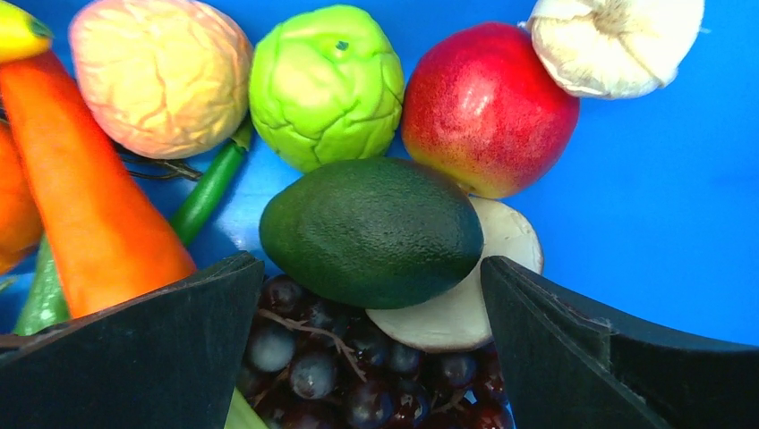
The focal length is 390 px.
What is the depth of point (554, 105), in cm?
14.2
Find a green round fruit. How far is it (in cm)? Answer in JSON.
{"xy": [324, 82], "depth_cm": 13.5}
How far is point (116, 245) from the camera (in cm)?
12.9
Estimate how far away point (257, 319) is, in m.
0.15
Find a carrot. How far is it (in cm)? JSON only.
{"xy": [89, 197], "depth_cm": 13.3}
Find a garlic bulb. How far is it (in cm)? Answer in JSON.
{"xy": [618, 40], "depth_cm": 11.2}
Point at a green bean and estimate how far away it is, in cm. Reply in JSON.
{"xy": [208, 188], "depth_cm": 17.4}
